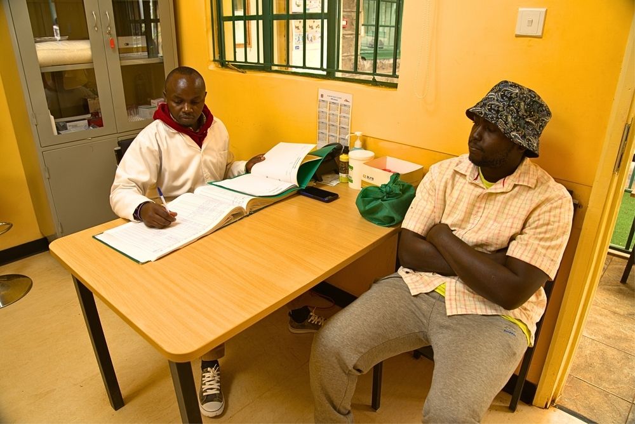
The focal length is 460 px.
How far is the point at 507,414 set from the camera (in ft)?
5.92

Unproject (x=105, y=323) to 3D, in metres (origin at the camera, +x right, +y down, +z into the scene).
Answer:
(-1.06, 0.56, 2.28)

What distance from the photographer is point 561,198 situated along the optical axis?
53.8 inches

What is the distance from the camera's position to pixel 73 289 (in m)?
2.54

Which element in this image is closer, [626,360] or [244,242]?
[244,242]

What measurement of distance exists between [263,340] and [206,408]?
48cm

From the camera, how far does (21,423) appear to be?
173cm

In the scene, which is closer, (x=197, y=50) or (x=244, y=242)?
(x=244, y=242)

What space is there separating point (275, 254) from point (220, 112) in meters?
1.54

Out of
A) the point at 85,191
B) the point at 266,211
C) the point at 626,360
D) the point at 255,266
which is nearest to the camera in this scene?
the point at 255,266

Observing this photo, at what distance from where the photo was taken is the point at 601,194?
1465mm

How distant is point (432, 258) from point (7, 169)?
2580mm

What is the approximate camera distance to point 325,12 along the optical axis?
2.08 meters

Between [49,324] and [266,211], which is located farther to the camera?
[49,324]

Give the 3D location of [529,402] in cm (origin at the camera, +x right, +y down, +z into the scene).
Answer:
(87, 78, 186)

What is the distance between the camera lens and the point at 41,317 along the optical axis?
2.32 meters

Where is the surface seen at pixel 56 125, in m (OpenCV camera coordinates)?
(-1.46, -0.48, 2.56)

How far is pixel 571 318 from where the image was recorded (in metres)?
1.66

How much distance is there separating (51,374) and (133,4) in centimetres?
206

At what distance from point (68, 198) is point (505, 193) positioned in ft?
7.76

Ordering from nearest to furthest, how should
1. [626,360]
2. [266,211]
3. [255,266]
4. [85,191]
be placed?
1. [255,266]
2. [266,211]
3. [626,360]
4. [85,191]

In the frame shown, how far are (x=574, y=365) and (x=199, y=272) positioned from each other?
1.76 m

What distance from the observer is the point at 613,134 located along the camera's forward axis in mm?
1398
